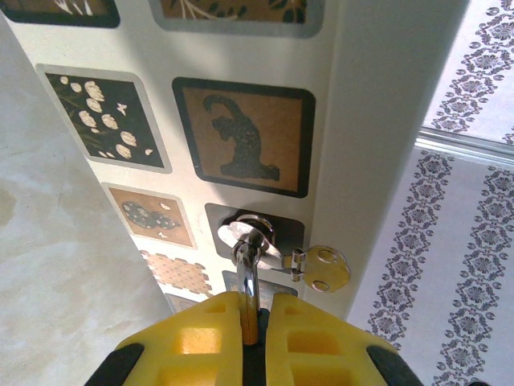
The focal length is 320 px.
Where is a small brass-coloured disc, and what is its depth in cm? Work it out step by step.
Pixel: (325, 268)
Edges: (303, 269), (348, 269)
Size in pixels = 348 - 303 = 45 px
Actual size ≈ 1.3 cm
Distance = focal length × actual size / size in pixels = 320 × 1.3 / 45 = 9.2 cm
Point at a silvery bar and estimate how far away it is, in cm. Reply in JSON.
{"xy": [247, 277], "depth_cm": 8.1}
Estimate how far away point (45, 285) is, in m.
0.125
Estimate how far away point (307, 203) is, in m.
0.071
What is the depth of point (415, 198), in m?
0.689
